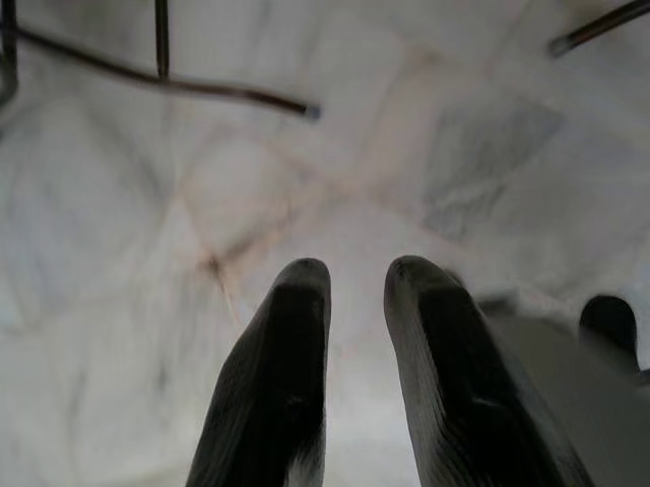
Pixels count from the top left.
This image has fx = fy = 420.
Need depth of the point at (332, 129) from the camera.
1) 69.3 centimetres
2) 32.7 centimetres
1

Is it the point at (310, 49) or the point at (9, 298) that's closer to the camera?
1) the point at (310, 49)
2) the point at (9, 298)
1

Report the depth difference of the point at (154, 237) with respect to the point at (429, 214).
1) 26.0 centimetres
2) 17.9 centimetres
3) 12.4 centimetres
3

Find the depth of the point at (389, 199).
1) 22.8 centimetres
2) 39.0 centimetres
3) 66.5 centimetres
3

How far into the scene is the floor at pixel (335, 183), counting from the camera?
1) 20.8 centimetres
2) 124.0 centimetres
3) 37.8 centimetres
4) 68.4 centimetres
4

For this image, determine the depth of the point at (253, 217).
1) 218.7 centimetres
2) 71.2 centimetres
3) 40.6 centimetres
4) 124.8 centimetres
2

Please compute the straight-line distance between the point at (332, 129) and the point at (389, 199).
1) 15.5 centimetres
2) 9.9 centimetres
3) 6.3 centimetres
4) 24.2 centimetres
1

